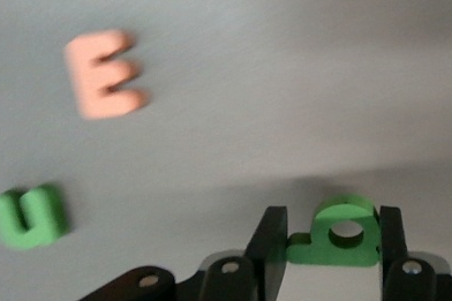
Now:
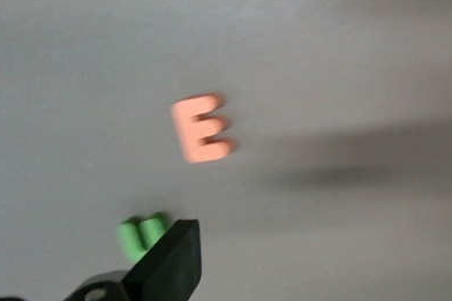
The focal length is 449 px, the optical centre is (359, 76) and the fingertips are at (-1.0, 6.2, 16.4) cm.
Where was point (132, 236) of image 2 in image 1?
[9, 213]
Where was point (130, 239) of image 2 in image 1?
[7, 216]
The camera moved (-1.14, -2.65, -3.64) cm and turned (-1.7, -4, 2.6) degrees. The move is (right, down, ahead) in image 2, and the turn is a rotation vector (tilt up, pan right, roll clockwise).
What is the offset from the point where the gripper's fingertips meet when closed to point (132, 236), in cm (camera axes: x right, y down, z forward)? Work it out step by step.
In image 1: (9, 213)
Lens distortion: small
Without the rotation = (9, 213) rotated by (1.7, 4, -2.6) degrees = (65, 206)
Parallax in x = 65 - 132 = -67 px
Pixels from centre = 65 - 359 = -294 px
Depth = (focal length * move right - pixels from centre * move ahead) / parallax = (449 * (-1.14) - (-294) * (-3.64)) / (-67) = (-511.86 - 1070.16) / (-67) = -1582.02 / (-67) = 23.6 cm
Right of the camera ~ -12.1 cm
Down from the camera ~ 8.5 cm
From the fingertips = (right, down, depth) - fingertips = (-12.1, 8.5, 23.6) - (-1.0, 6.2, 16.4) = (-11.1, 2.3, 7.2) cm
Would closing now pinch that exact spot? no
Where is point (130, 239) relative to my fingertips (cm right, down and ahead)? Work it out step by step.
In image 1: (7, 216)
Lens distortion: small
Without the rotation = (7, 216) rotated by (1.7, 4, -2.6) degrees = (64, 209)
Parallax in x = 64 - 130 = -66 px
Pixels from centre = 64 - 359 = -295 px
Depth = (focal length * move right - pixels from centre * move ahead) / parallax = (449 * (-1.14) - (-295) * (-3.64)) / (-66) = (-511.86 - 1073.8) / (-66) = -1585.66 / (-66) = 24.0 cm
Right of the camera ~ -12.4 cm
Down from the camera ~ 8.8 cm
From the fingertips = (right, down, depth) - fingertips = (-12.4, 8.8, 24.0) - (-1.0, 6.2, 16.4) = (-11.4, 2.6, 7.6) cm
Would closing now pinch that exact spot? no
